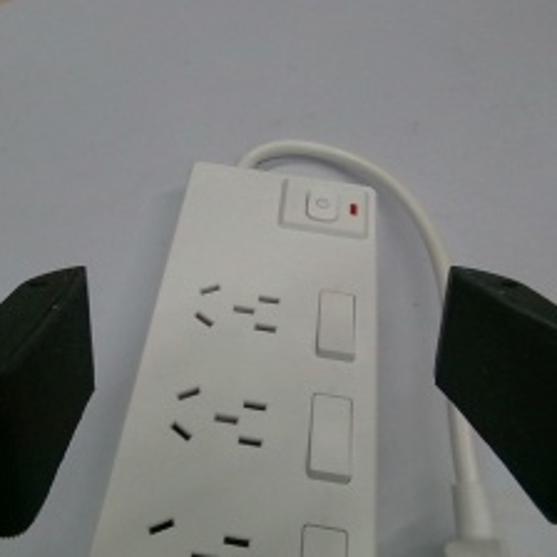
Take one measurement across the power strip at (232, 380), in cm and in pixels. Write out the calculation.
Actual size: about 8.5 cm
Endpoints: (138, 380), (374, 380)
Apparent size = 374 - 138 = 236 px
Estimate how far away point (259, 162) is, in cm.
28.3
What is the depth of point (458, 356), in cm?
10.0
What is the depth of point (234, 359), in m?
0.197
